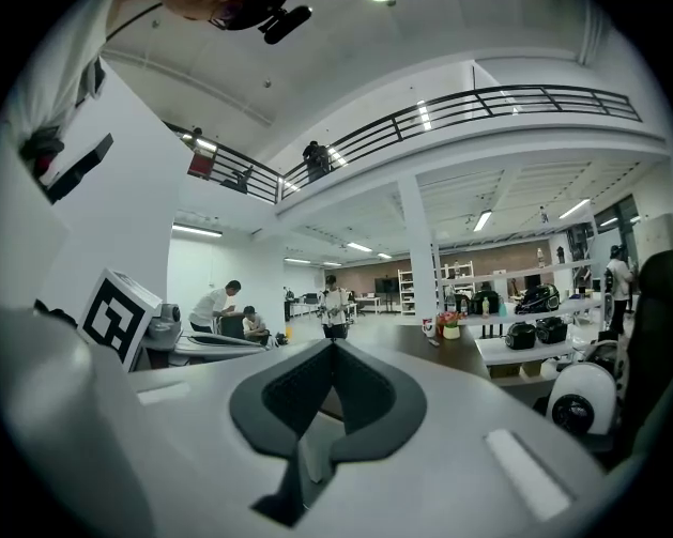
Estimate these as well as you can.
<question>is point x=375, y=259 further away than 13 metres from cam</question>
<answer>no</answer>
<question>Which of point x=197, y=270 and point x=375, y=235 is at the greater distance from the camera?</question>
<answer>point x=375, y=235</answer>
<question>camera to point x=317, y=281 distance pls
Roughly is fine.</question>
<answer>approx. 6.1 metres</answer>
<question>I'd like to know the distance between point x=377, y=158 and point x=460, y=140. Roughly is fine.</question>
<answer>approx. 0.9 metres</answer>
